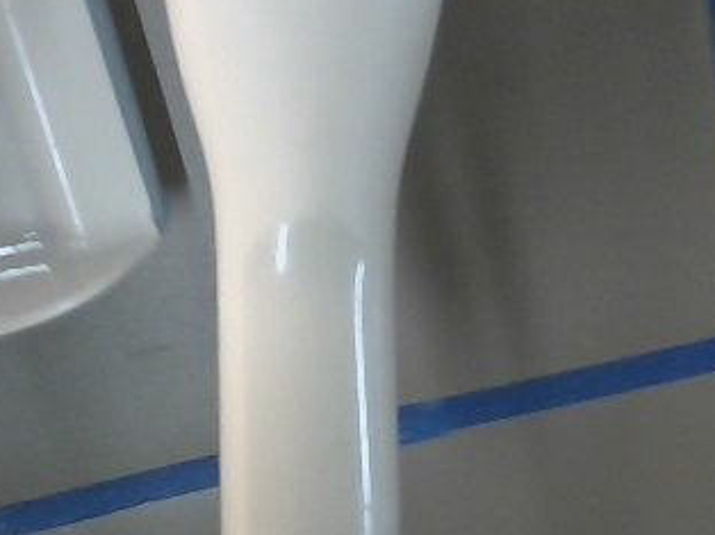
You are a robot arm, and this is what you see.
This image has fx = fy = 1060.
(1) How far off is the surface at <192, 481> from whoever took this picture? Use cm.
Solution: 28.6 centimetres
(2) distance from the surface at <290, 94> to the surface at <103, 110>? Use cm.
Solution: 13.1 centimetres
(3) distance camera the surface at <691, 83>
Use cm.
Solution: 26.5 centimetres
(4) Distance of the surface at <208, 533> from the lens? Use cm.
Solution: 29.1 centimetres
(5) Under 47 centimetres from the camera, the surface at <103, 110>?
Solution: yes
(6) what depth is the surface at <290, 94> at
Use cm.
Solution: 13.3 centimetres
